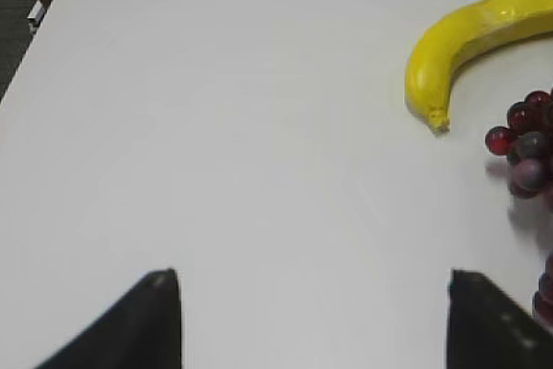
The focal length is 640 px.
the banana ahead of fingertips along the approach axis: 35.2 centimeters
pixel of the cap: not in frame
